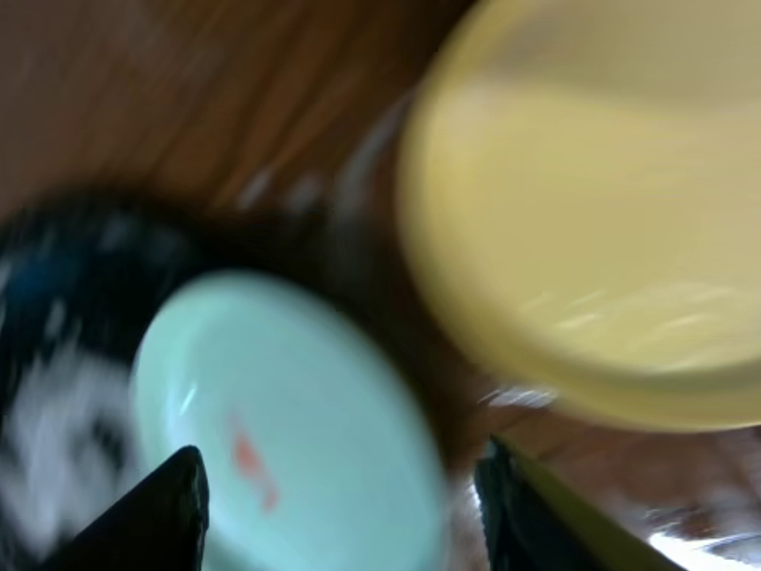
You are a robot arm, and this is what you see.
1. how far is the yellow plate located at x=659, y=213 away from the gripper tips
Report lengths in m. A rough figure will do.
0.18 metres
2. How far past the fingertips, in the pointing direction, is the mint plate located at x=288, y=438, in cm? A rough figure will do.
14 centimetres
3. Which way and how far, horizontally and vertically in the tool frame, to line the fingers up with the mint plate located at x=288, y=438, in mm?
left by 22 millimetres / down by 109 millimetres
